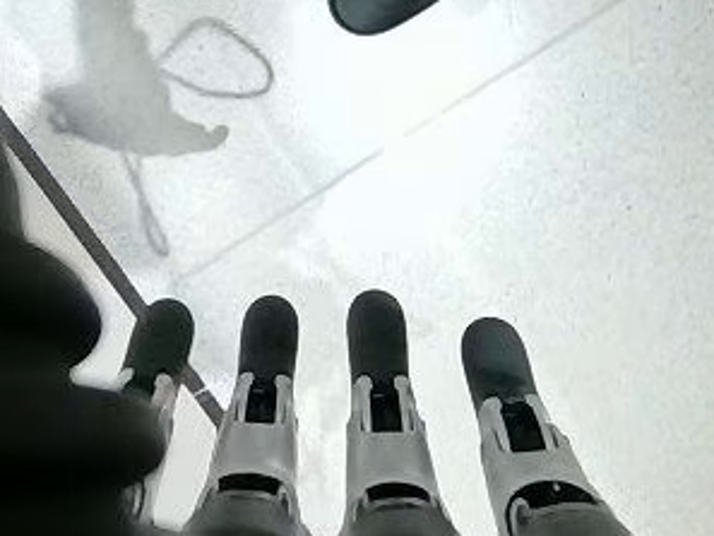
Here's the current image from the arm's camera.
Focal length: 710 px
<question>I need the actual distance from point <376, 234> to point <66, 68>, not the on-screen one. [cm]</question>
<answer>25.5 cm.</answer>
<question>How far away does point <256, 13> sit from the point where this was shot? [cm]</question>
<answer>48.6 cm.</answer>
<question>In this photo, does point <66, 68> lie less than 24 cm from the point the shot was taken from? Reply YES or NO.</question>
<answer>NO.</answer>
